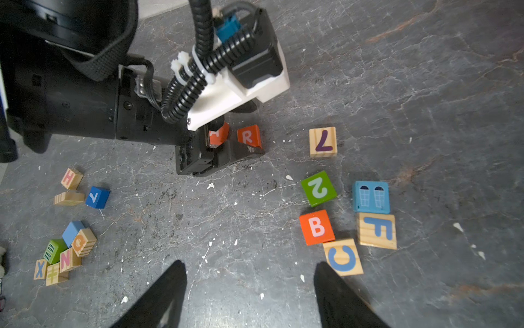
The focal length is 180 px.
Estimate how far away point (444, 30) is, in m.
0.214
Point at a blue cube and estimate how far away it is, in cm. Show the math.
Location: (370, 196)
Edges: (371, 212), (372, 181)
Span in pixels = √((372 − 371)² + (212 − 181)²) = 31 px
Physical span ≈ 2.9 cm
Depth = focal length × physical span ÷ span in pixels = 180 × 2.9 ÷ 31 = 16.8 cm
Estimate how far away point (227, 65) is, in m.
0.113
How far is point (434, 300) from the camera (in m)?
0.165
